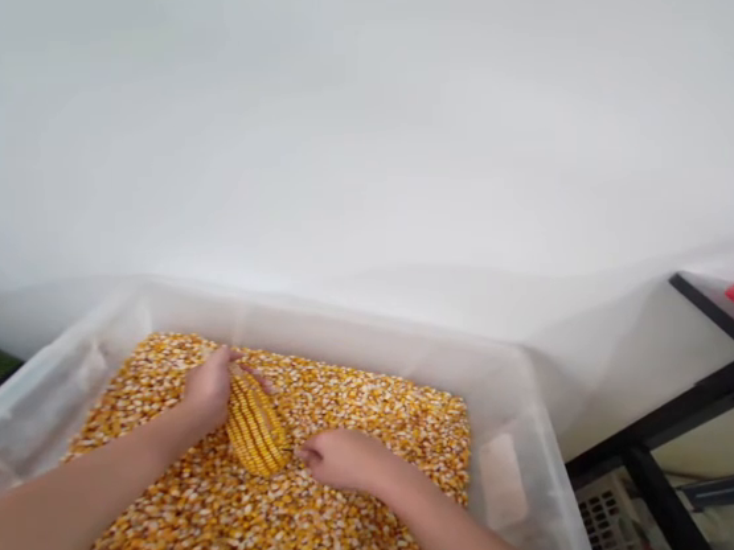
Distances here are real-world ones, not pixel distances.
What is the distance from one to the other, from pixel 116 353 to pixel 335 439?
0.913 feet

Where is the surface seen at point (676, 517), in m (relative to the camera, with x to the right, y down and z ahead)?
(0.326, 0.339, 0.399)

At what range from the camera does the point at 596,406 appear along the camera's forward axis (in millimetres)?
646

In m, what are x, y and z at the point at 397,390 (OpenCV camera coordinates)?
(0.042, 0.213, 0.562)

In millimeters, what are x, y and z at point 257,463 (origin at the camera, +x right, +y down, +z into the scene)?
(-120, 273, 435)

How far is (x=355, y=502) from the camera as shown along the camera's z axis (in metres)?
0.434

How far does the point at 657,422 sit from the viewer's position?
464mm

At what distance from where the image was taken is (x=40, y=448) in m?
0.377

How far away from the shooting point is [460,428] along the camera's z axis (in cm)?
55.1

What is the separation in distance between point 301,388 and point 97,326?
251 mm

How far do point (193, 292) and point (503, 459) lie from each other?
1.477ft

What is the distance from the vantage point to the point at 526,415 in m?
0.439

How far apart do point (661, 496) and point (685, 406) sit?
0.133 meters

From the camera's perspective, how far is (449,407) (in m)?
0.576

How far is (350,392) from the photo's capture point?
541 millimetres

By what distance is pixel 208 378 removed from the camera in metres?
0.426
